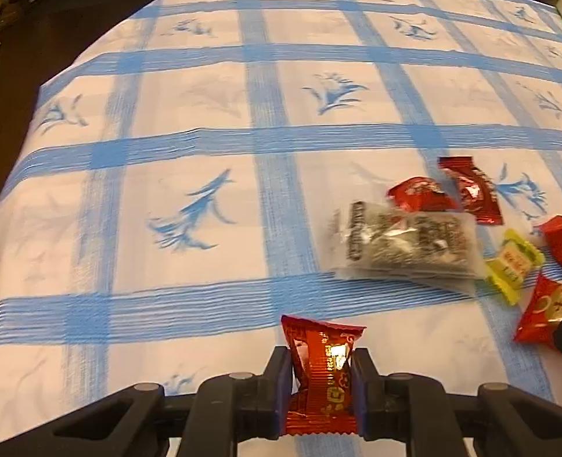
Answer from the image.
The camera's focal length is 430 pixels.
> How far from the camera would you say the small red candy packet @ (323, 375) is? No need to be exact.
Approximately 146 mm.
> Of the blue-checked tablecloth @ (277, 157) and pixel (549, 326), which sits deeper in the scene?
The blue-checked tablecloth @ (277, 157).
> The small red candy packet @ (323, 375) is how far from pixel (377, 201)? No need to be exact.
Approximately 144 mm.
> Does pixel (404, 158) lie beyond 400 mm of the camera?
Nope.
> distance camera pixel (377, 201)
No need to be exact.
Approximately 264 mm.
> Which lies at a shorter distance from the camera: pixel (282, 145) or pixel (107, 69)?
Pixel (282, 145).
> Could you check if pixel (517, 248) is closer to the camera than 500 mm?
Yep.
